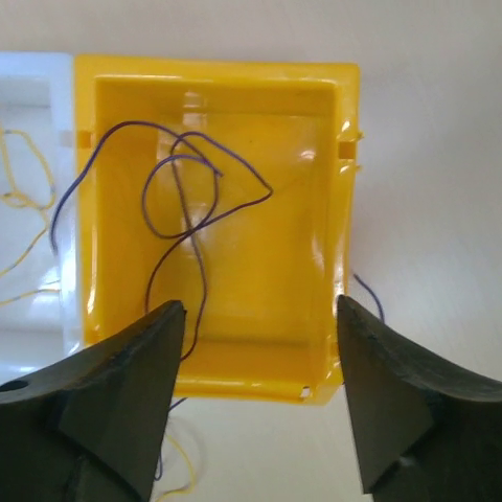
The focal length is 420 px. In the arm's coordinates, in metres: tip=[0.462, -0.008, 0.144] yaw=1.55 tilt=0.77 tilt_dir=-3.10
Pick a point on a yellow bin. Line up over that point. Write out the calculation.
Yellow bin: at (243, 105)
Going straight down, the gripper lands at: (276, 265)
Error right in the image ≈ -0.015 m
Error up in the image ≈ 0.091 m
Image right, in the arm's axes = (cos(yaw), sin(yaw)) = (cos(1.55), sin(1.55)) = (0.021, 1.000)
Image up, in the arm's axes = (-sin(yaw), cos(yaw)) = (-1.000, 0.021)
Move = error right × image right + error up × image up = -0.015 × (0.021, 1.000) + 0.091 × (-1.000, 0.021) = (-0.091, -0.013) m
Target = tip + move = (0.462, -0.008) + (-0.091, -0.013) = (0.371, -0.021) m
Distance to move = √((-0.091)² + (-0.013)²) = 0.092 m
Lined up before moving (within 0.02 m)? 0.092 ≥ 0.02, so no
